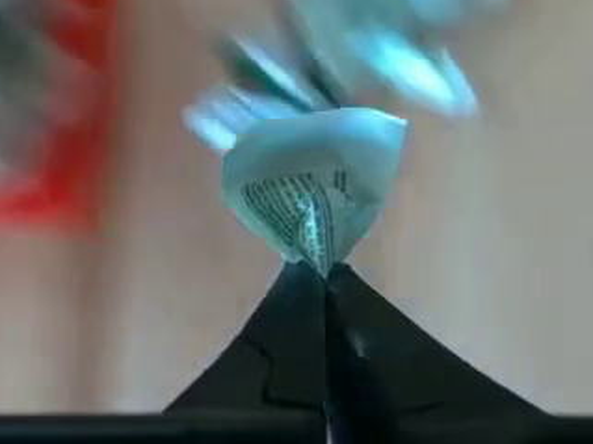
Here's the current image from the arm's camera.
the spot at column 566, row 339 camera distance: 22 cm
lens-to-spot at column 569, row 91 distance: 23 cm
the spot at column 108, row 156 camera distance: 21 cm
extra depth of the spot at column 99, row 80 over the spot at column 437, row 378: 15 cm
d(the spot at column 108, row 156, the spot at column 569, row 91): 17 cm
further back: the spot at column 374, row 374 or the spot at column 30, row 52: the spot at column 30, row 52
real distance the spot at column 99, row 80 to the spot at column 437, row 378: 19 cm
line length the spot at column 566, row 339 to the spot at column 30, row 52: 22 cm
